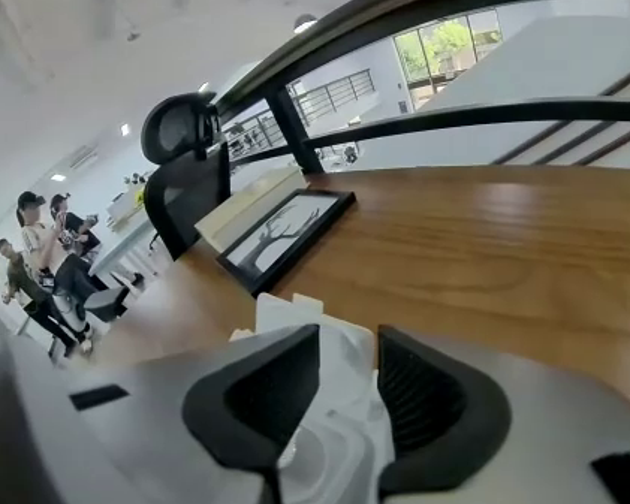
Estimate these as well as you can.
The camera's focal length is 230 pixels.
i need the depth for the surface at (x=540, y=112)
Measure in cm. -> About 18.4 centimetres
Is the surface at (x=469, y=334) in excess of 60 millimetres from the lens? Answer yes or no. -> Yes
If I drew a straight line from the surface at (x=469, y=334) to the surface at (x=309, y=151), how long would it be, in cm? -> About 57.1 centimetres
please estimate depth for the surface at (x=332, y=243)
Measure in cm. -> About 27.8 centimetres
